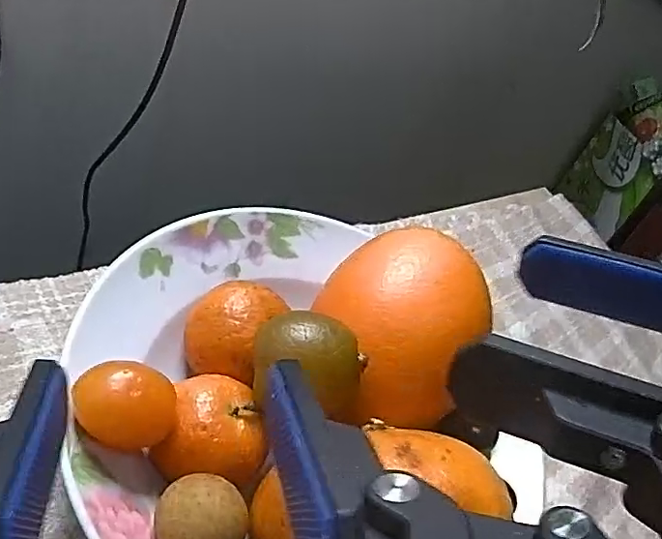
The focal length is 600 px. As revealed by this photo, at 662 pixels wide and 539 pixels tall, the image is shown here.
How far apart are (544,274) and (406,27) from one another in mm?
299

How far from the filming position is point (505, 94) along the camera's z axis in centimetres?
56.8

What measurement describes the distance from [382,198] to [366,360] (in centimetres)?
41.5

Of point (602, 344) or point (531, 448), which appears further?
point (602, 344)

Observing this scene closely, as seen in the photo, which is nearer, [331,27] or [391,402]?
[391,402]

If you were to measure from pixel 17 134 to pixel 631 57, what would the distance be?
28.51 inches

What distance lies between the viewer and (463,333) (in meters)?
0.190

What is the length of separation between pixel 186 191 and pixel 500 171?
41.9 centimetres

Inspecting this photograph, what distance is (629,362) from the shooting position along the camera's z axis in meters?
0.349

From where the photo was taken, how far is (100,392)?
0.478ft

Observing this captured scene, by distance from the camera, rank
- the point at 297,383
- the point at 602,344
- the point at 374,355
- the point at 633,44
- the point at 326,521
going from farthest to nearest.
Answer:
the point at 633,44 → the point at 602,344 → the point at 374,355 → the point at 297,383 → the point at 326,521

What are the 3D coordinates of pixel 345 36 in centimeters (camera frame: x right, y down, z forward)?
(1.5, -15.7, 38.7)

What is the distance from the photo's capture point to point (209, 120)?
0.375 m

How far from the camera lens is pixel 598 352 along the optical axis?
1.115 feet

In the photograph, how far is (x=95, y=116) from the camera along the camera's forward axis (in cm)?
32.1

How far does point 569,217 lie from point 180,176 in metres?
0.291

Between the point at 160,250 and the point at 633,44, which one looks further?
the point at 633,44

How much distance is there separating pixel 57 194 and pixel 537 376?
1.067 feet

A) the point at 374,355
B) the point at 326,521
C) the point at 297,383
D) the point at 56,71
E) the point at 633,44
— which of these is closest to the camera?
the point at 326,521

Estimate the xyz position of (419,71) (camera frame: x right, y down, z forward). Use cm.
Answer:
(7.8, -15.6, 46.2)

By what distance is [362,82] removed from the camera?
0.435m

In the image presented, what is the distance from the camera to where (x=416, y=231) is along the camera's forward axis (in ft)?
0.677

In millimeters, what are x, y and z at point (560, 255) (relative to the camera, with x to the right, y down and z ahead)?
(69, -3, 167)
